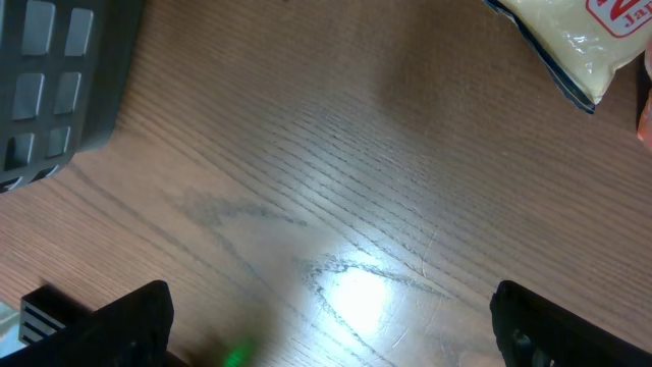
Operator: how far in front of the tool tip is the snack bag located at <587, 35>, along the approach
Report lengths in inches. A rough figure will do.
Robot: Along the tool axis, the snack bag located at <587, 35> sits beyond the tool tip by 3 in.
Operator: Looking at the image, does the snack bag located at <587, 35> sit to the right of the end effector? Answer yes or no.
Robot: yes
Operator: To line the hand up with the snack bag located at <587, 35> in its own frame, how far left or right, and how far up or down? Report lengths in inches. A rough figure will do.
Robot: The in-plane displacement from the gripper axis to the snack bag located at <587, 35> amounts to 4 in to the right and 3 in up.
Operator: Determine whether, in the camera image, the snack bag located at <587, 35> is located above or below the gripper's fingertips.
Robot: The snack bag located at <587, 35> appears above the gripper's fingertips in the camera image.
